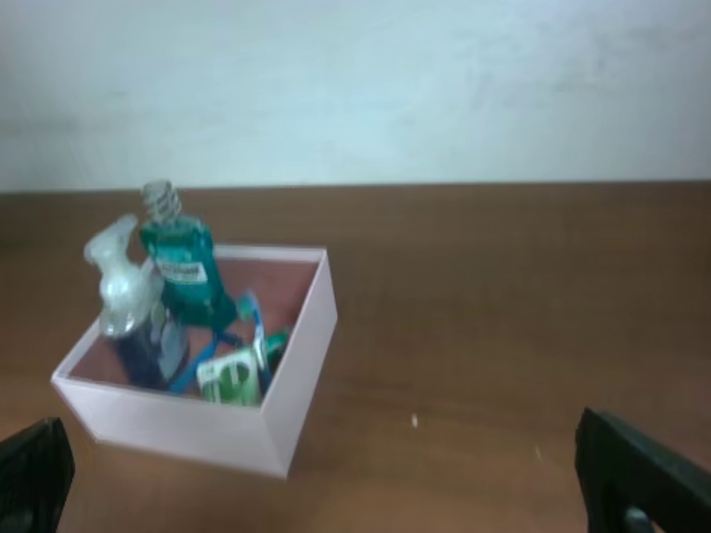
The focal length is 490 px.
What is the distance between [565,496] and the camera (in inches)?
14.56

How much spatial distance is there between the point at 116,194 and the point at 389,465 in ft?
2.33

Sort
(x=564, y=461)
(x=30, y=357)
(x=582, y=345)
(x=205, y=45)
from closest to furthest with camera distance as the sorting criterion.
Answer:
(x=564, y=461), (x=582, y=345), (x=30, y=357), (x=205, y=45)

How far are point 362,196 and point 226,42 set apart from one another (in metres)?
0.29

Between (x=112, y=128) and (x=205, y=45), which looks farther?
(x=112, y=128)

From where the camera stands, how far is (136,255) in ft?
2.25

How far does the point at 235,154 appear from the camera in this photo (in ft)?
2.54

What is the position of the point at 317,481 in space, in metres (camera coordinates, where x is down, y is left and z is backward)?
(0.173, 0.031, -0.392)

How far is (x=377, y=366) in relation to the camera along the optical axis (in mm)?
481

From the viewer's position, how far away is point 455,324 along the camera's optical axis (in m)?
0.52

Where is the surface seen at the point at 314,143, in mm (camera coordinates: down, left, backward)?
(-187, 64, -741)

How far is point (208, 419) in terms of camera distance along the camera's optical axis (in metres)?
0.36

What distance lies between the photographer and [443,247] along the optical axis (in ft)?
2.04

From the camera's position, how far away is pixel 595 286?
0.54 m

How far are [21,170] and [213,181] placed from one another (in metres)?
0.40

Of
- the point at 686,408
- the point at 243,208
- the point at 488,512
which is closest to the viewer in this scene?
the point at 488,512

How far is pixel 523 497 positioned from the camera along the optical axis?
37.1 cm

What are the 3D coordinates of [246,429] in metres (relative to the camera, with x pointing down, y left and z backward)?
(0.121, 0.081, -0.357)

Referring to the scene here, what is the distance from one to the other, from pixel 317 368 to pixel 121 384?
18.8 cm

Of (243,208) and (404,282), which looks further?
(243,208)

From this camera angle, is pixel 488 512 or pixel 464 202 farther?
pixel 464 202

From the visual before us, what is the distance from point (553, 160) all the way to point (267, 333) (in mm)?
459

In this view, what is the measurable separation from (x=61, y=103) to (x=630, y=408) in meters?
0.89
